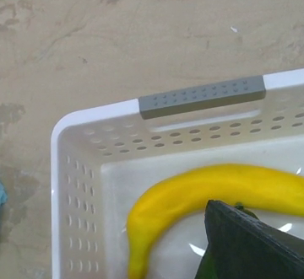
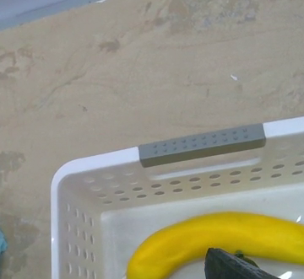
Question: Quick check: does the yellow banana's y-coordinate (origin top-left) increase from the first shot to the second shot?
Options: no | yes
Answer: yes

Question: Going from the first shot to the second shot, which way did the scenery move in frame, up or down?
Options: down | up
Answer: down

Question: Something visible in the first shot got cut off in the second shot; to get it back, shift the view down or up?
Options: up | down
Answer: down

